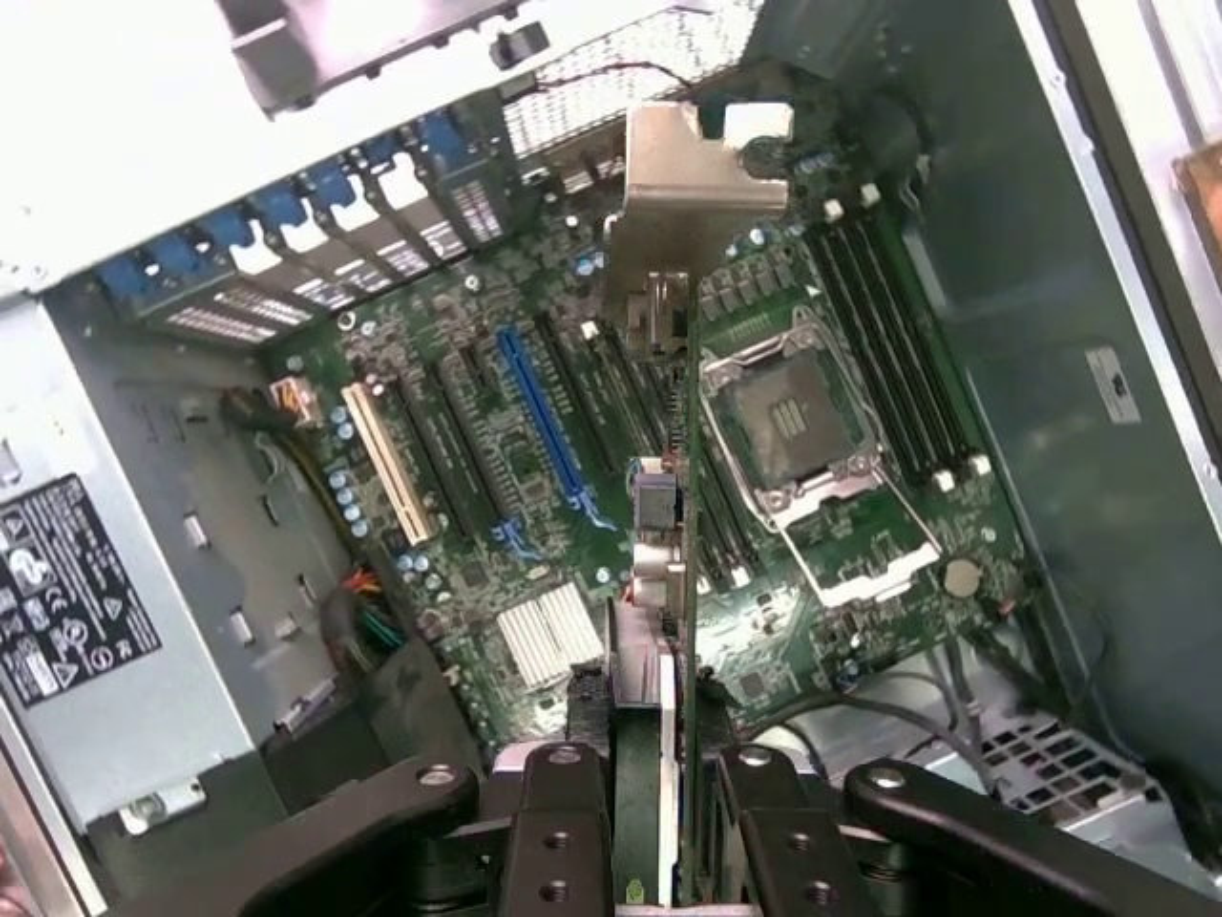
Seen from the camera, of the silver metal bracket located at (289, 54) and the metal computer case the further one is the silver metal bracket.
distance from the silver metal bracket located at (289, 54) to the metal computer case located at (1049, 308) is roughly 37.2 cm
